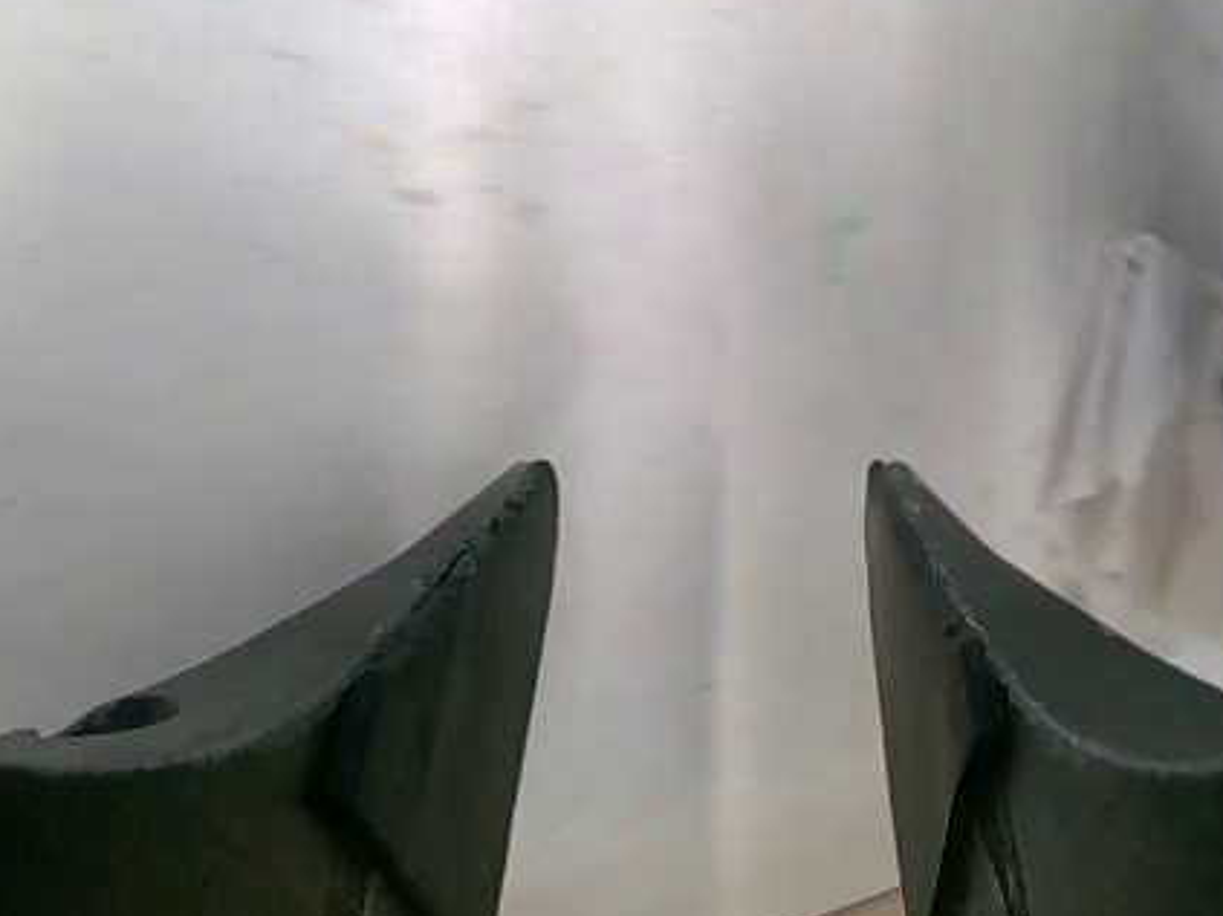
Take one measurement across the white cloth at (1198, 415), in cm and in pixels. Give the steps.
Real size ≈ 9.2 cm
Edges: (1161, 640), (1221, 281)
Size in pixels = √((1221 − 1161)² + (640 − 281)²) = 364 px
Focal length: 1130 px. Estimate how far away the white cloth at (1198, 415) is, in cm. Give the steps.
Distance = focal length × real size ÷ size in pixels = 1130 × 9.2 ÷ 364 = 28.6 cm
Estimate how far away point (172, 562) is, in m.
0.15
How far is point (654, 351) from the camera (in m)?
0.19
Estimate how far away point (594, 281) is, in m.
0.18
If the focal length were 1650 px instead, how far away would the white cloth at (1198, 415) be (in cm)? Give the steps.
Distance = focal length × real size ÷ size in pixels = 1650 × 9.2 ÷ 364 = 41.7 cm
